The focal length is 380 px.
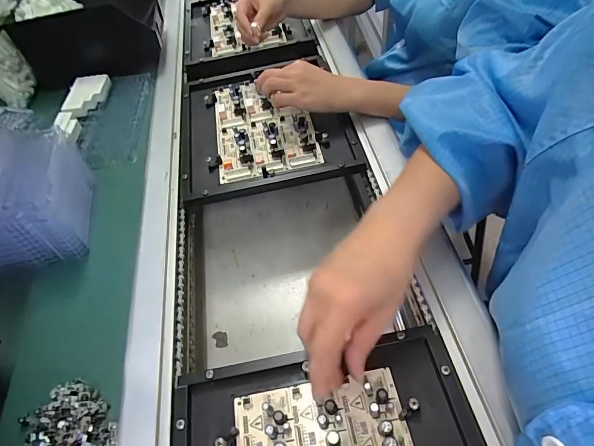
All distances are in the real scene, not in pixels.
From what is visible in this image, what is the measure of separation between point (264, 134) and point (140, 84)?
0.25 m

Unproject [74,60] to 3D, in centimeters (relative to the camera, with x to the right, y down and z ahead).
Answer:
(-37.2, -27.1, 63.6)

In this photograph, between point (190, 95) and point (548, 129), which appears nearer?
point (548, 129)

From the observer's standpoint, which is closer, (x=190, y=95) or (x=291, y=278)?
(x=291, y=278)

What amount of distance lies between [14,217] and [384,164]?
0.40 m

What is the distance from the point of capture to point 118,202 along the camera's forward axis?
1.806 ft

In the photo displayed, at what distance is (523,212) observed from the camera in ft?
1.03

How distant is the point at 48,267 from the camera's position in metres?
0.43

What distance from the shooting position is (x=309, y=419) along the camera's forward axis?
319 mm

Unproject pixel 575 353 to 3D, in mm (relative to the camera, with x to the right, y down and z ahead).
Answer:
(149, 70, 209)

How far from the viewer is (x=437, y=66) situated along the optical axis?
2.094 feet

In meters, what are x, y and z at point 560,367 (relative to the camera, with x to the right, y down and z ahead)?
(0.145, 0.079, 0.214)

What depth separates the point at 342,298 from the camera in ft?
0.90

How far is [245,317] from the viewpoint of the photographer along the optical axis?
1.615 ft

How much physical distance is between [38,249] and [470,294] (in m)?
0.44

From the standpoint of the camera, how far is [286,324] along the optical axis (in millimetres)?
483

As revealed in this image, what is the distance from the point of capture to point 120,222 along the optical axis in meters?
0.56

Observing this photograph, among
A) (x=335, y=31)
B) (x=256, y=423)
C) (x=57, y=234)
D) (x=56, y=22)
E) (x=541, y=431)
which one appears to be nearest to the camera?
(x=541, y=431)

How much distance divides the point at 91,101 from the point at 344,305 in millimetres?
529

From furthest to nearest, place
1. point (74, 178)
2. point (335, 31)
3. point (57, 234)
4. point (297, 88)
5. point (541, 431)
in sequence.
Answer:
point (335, 31)
point (297, 88)
point (74, 178)
point (57, 234)
point (541, 431)

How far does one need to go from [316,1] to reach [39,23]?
0.43 m

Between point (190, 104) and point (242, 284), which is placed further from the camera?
point (190, 104)

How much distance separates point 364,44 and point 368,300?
5.777 feet
